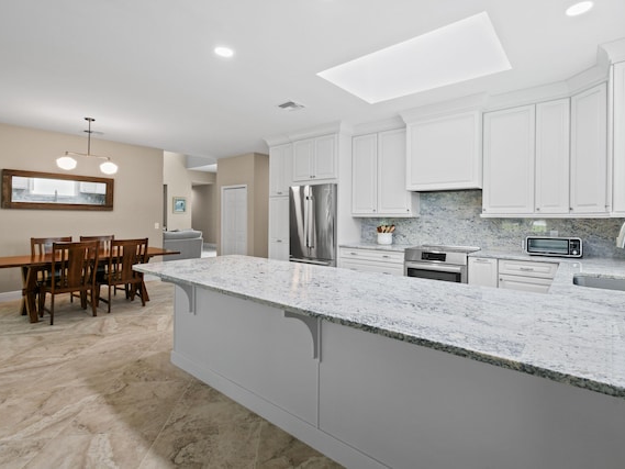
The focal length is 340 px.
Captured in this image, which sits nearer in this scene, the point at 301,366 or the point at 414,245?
the point at 301,366

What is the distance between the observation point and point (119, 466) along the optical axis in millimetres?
1699

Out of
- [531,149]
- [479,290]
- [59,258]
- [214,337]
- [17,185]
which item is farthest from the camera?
[17,185]

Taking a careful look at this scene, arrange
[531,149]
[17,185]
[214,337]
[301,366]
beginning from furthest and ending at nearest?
[17,185] > [531,149] > [214,337] > [301,366]

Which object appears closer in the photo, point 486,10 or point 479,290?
point 479,290

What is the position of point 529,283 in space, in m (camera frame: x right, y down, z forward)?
(1.98, 0.45, 3.02)

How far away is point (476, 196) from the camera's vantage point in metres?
3.96

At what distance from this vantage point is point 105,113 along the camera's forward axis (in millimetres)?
4396

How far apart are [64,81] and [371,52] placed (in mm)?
2988

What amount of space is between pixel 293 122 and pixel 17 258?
383 centimetres

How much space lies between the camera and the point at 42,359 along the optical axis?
9.78 feet

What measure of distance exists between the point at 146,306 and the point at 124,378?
89.5 inches

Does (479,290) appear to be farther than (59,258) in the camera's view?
No

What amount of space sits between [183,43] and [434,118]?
269 cm

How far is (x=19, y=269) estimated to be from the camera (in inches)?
206

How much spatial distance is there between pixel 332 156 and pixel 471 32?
232 cm

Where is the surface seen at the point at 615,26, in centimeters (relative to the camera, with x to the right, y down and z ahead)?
(205, -140, 222)

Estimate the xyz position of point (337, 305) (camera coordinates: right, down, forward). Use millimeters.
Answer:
(99, 275, 1307)

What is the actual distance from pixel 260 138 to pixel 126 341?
141 inches

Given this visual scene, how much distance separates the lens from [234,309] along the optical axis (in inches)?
88.5

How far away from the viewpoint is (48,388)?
249 centimetres

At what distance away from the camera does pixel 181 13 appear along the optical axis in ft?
7.46

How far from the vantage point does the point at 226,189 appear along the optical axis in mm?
7343
